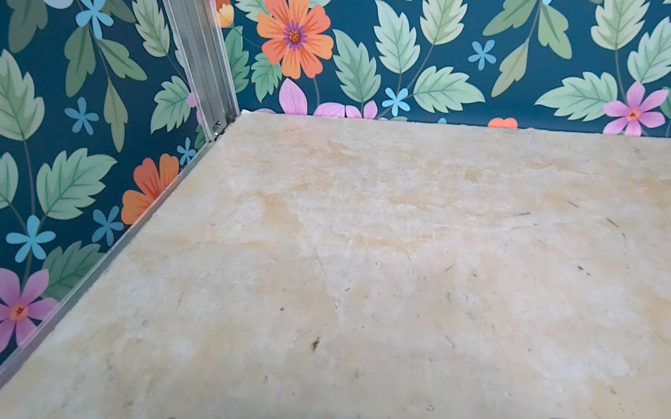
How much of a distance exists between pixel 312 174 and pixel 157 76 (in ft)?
0.657

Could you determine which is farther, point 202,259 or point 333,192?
point 333,192

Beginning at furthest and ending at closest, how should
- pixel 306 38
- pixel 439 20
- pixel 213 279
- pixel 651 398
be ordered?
1. pixel 306 38
2. pixel 439 20
3. pixel 213 279
4. pixel 651 398

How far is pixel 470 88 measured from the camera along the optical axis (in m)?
0.407

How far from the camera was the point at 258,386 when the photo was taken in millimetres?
209

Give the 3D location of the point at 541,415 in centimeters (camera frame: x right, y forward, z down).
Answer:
(10.5, 18.1, 9.9)

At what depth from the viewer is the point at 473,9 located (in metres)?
0.366

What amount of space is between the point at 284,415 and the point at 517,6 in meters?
0.380

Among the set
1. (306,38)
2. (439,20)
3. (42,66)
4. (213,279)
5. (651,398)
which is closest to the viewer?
(651,398)

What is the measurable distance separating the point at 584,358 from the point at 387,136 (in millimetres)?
281

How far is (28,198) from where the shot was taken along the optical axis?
1.026 ft

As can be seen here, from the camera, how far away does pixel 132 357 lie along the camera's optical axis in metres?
0.232

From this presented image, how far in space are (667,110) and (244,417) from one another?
1.528 feet

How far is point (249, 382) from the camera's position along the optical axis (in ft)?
0.692

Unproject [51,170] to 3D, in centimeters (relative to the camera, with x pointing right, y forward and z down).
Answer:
(-22.9, 32.9, -2.9)

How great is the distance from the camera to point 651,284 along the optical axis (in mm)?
234

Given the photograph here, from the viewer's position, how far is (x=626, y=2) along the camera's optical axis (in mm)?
330

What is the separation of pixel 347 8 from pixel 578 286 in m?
0.324

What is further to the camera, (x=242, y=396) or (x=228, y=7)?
(x=228, y=7)

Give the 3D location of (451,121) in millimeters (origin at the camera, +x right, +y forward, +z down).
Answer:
(134, 431, -94)

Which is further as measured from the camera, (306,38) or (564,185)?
(306,38)

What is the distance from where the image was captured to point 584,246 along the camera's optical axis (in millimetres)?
266

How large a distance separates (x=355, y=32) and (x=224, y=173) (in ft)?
0.635
